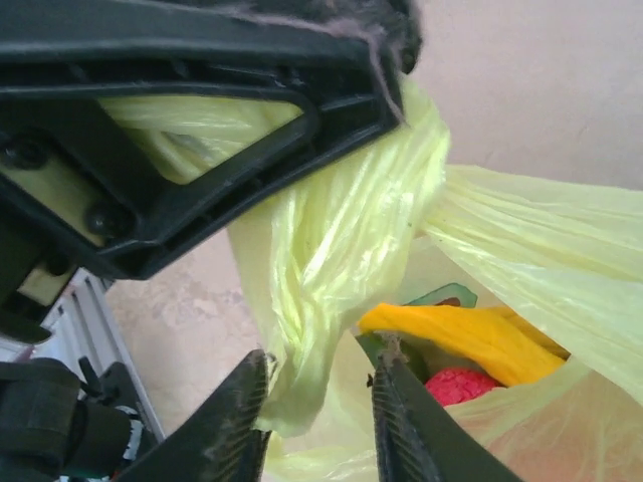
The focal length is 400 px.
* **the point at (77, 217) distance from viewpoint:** 9.2 cm.
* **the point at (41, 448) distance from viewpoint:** 30.0 cm.
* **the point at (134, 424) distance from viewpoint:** 39.6 cm.
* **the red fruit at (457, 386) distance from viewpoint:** 24.2 cm.
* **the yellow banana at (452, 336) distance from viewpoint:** 24.3 cm.
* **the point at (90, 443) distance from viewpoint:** 34.9 cm.
